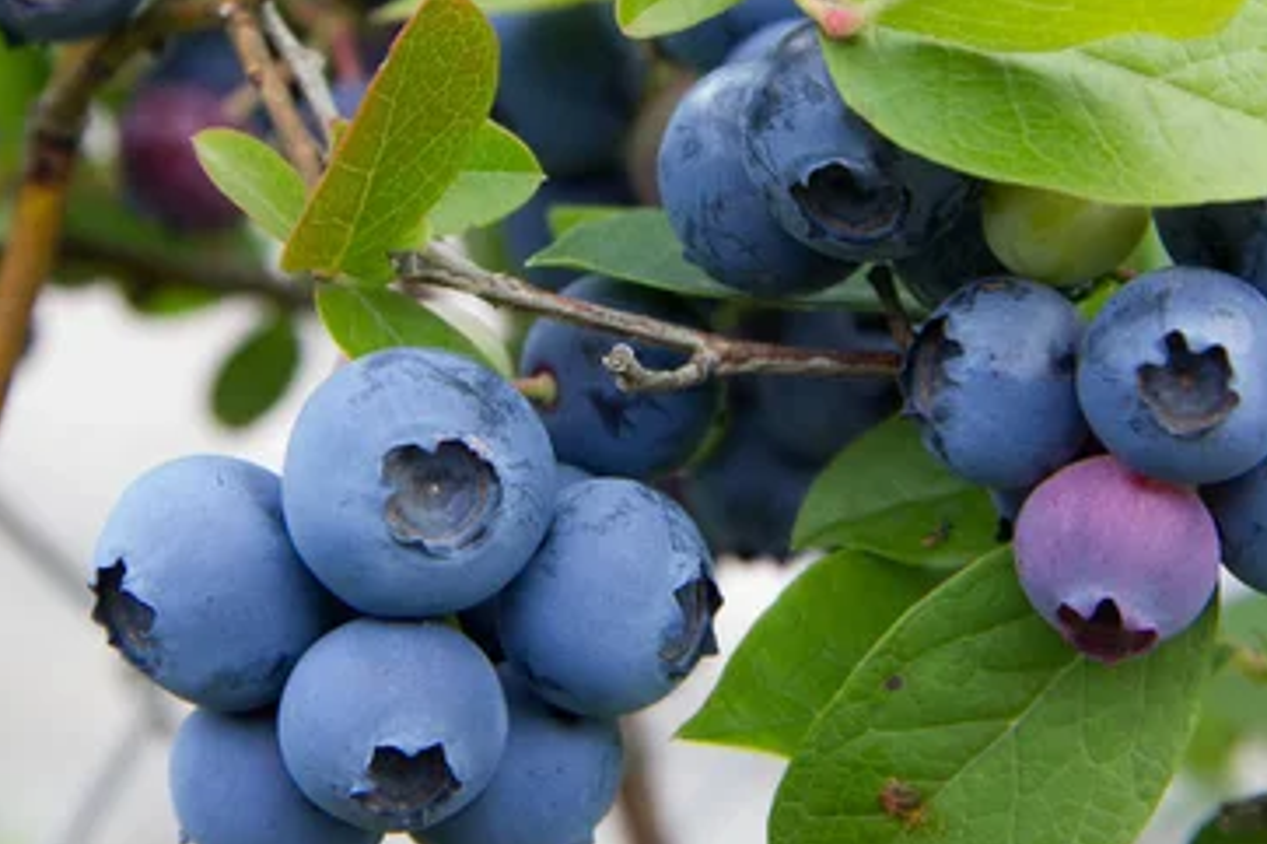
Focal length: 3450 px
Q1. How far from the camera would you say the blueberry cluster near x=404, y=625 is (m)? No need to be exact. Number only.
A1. 0.21

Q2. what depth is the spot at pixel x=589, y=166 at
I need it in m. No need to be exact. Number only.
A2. 0.28

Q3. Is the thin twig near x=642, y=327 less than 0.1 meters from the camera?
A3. no

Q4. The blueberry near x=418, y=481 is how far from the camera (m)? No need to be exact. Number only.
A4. 0.20

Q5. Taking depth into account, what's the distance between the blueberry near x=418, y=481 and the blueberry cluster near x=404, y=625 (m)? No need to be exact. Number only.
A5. 0.01

